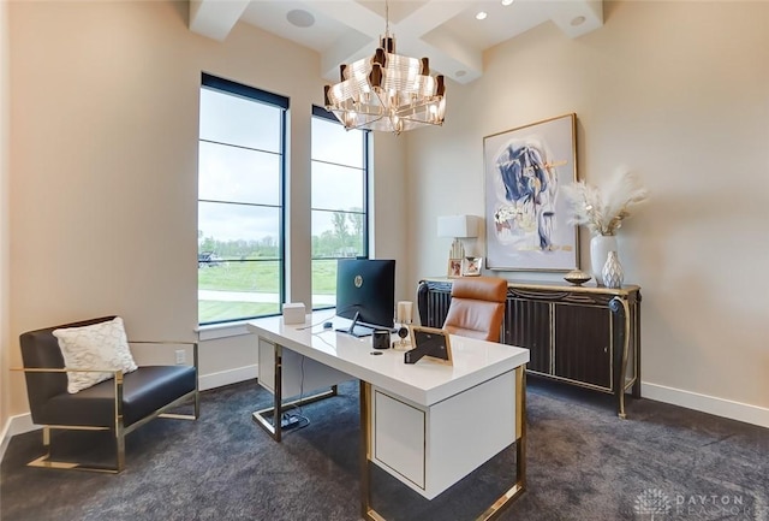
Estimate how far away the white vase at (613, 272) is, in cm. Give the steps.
Edges: (612, 251), (612, 288)
Real span ≈ 30.7 cm
Span in pixels = 288 − 251 = 37 px
Focal length ≈ 360 px
Distance = focal length × real span / span in pixels = 360 × 30.7 / 37 = 298.7 cm
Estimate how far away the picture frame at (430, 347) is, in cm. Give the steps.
Edges: (404, 354), (451, 353)
Real span ≈ 22.5 cm
Span in pixels = √((451 − 404)² + (354 − 353)²) = 47 px
Distance = focal length × real span / span in pixels = 360 × 22.5 / 47 = 172.3 cm
